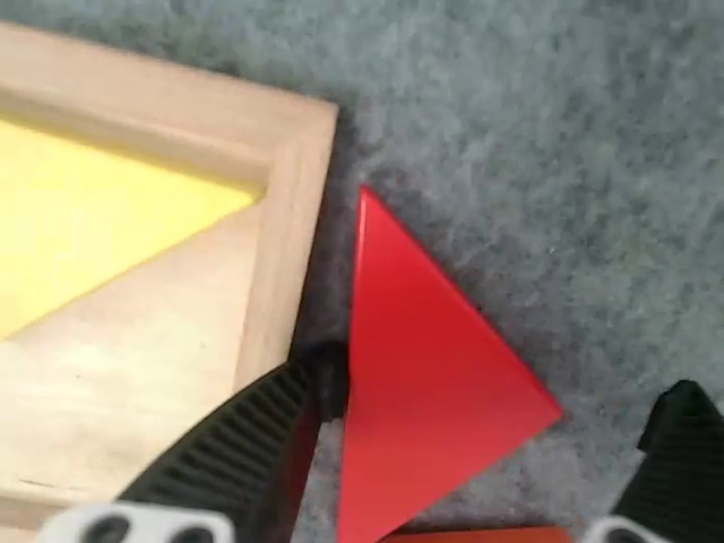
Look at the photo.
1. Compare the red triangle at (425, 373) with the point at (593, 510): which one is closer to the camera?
The red triangle at (425, 373)
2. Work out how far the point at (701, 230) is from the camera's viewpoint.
4.2 inches
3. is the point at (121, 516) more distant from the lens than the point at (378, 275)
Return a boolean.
False
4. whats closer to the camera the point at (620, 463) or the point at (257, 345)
The point at (257, 345)
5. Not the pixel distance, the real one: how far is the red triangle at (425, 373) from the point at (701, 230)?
2.5 inches
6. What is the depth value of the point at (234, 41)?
3.7 inches
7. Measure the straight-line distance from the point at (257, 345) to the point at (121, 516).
1.6 inches
